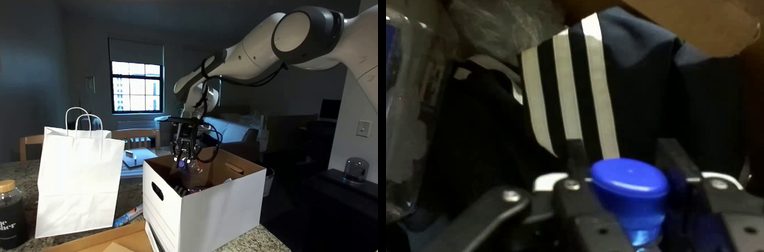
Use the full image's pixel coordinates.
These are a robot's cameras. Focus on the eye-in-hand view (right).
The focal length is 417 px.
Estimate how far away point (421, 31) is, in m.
0.234
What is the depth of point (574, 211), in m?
0.112
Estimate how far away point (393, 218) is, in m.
0.264
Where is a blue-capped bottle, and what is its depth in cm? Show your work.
Position in the image: (629, 194)
Edges: (610, 159), (662, 228)
Size in pixels = √((662 - 610)² + (228 - 159)²) = 86 px
True size ≈ 3.1 cm
Depth = focal length · true size / size in pixels = 417 · 3.1 / 86 = 15.0 cm
